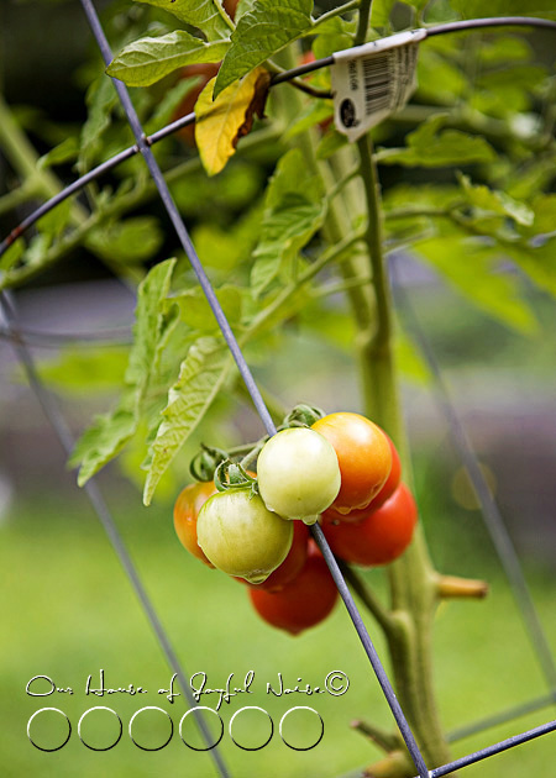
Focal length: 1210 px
Across, is the unripe green tomato at (242, 535) bigger than 2 in? Answer yes or no.
=> No
What's farther from the viewpoint: the thick green stalk at (417, 556) or the plastic plant tag at (373, 80)? Reply in plain English.
=> For the thick green stalk at (417, 556) versus the plastic plant tag at (373, 80), the deeper object is the thick green stalk.
How wide must the gripper open to fit around the plastic plant tag at (373, 80)? Reply in plain English.
=> For the plastic plant tag at (373, 80), the width is 1.2 in.
